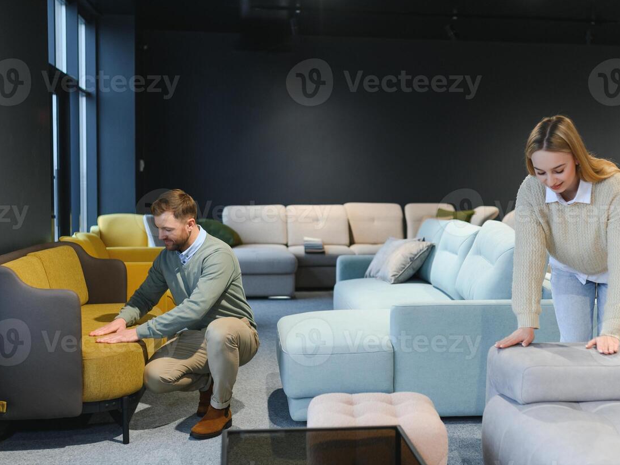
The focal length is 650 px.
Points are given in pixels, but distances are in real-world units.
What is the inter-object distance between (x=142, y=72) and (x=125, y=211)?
73.6 inches

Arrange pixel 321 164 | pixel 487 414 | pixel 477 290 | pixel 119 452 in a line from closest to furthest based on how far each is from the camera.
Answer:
1. pixel 487 414
2. pixel 119 452
3. pixel 477 290
4. pixel 321 164

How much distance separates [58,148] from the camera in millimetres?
6054

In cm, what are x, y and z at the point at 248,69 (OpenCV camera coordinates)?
(-79, -211, 849)

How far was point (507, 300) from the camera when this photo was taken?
3.09 m

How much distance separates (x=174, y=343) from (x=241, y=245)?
4.52 metres

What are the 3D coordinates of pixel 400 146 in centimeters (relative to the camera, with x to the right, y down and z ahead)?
(122, -115, 877)

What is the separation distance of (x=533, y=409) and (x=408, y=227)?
625 centimetres

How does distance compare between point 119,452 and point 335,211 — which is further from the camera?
point 335,211

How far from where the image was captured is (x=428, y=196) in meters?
8.83

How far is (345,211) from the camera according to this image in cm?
808

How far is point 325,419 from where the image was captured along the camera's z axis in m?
2.18

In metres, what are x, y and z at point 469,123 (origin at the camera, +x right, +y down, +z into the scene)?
(2.17, -1.49, 8.81)

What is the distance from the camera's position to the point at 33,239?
4.28 meters

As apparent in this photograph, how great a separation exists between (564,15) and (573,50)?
1.58m

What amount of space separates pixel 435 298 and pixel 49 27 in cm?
407

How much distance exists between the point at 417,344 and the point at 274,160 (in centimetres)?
582

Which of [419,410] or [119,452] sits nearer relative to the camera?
[419,410]

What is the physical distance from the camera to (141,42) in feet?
26.8

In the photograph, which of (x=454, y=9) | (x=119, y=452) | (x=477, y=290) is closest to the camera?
(x=119, y=452)

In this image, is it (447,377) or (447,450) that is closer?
(447,450)

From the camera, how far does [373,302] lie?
410 cm

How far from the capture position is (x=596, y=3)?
692cm
